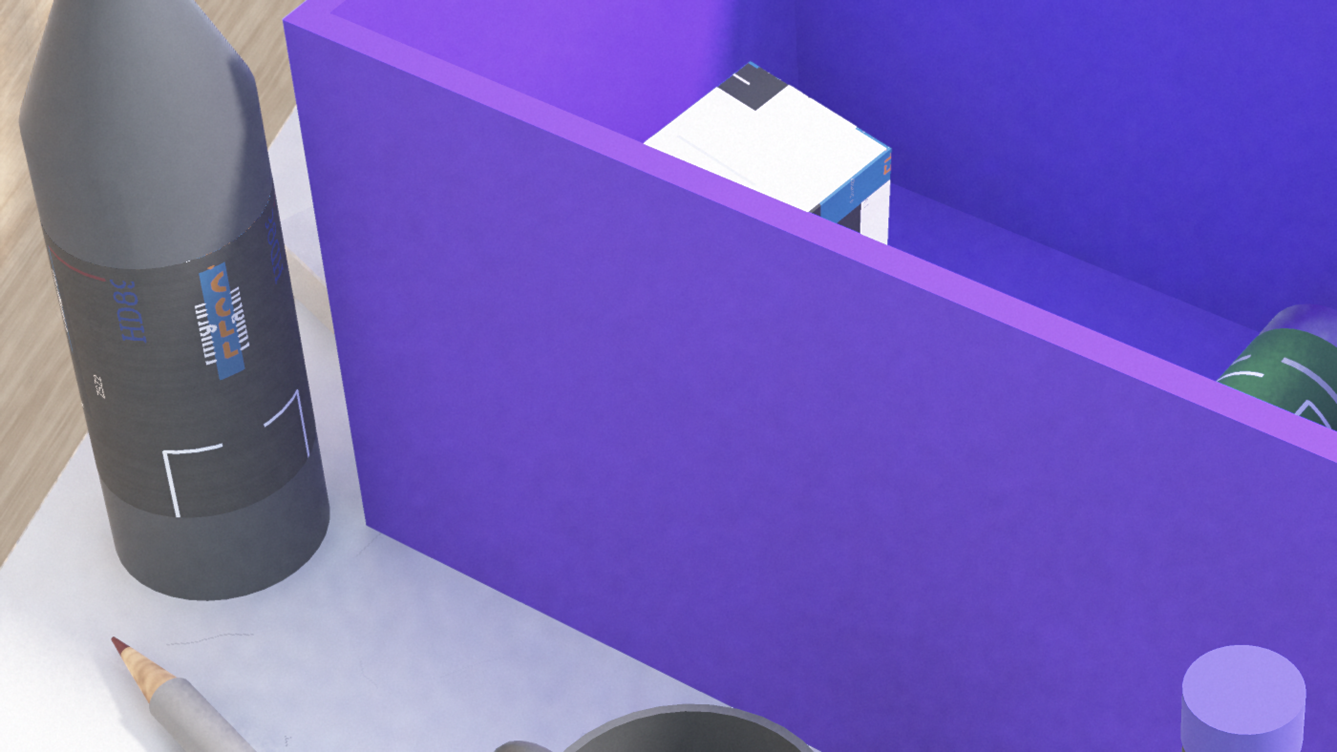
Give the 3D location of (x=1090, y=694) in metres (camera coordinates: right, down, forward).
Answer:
(0.125, 0.094, 1.135)

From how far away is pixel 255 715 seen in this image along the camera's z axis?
1.27 meters

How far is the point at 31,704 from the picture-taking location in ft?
4.20

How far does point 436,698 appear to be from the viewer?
1271mm

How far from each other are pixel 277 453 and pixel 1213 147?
0.34 meters

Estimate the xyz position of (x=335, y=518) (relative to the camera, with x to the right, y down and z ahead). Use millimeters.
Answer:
(-116, 50, 1337)

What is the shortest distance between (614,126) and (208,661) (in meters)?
0.24

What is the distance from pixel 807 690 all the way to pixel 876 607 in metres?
0.06

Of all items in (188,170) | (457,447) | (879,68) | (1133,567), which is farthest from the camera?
(879,68)

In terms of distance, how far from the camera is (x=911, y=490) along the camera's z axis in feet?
3.71

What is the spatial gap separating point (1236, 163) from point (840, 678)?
0.25m

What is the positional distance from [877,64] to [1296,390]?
22.6 cm

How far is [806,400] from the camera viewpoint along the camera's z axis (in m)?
1.14

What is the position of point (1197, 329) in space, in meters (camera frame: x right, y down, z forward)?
(0.190, -0.017, 1.377)

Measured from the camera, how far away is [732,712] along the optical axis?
1.14 m

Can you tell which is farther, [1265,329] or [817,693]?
[1265,329]

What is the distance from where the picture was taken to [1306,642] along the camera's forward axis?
41.76 inches

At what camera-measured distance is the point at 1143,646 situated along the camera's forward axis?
3.630ft

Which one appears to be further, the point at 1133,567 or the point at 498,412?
the point at 498,412

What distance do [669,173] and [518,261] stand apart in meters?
0.09

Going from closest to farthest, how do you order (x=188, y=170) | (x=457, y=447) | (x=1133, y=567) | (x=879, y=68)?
(x=1133, y=567), (x=188, y=170), (x=457, y=447), (x=879, y=68)

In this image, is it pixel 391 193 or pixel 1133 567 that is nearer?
pixel 1133 567

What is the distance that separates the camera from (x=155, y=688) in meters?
1.26
